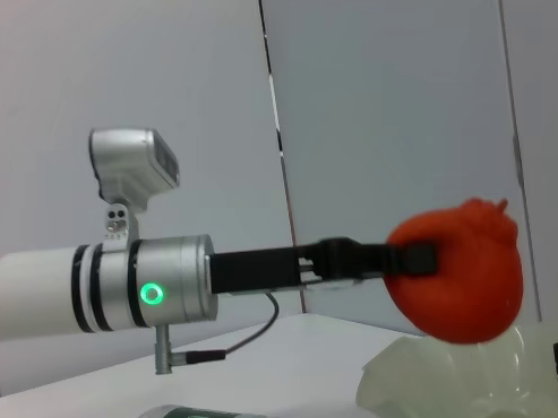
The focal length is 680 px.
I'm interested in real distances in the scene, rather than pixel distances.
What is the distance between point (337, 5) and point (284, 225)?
0.32m

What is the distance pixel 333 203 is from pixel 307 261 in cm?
45.0

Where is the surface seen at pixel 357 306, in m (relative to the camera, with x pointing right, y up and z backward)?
(0.100, -0.125, -0.877)

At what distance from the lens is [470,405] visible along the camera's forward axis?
54.2 centimetres

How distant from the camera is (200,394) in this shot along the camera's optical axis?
2.270 ft

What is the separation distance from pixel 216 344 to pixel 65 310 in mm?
463

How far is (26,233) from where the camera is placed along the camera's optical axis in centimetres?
81.6

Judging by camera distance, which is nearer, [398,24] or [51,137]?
[398,24]

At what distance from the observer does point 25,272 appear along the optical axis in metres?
0.44

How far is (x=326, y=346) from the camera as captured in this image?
793 millimetres

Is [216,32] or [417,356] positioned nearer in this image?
[417,356]

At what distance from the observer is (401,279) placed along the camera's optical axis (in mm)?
439

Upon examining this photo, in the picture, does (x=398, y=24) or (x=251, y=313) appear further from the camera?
(x=251, y=313)

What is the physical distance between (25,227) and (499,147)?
539mm

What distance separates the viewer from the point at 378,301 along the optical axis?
2.744 ft

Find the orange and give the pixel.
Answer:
(461,270)

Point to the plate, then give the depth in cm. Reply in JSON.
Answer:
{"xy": [458, 398], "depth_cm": 54.3}

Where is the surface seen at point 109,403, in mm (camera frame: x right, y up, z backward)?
(-171, -197, -706)

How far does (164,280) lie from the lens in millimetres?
434
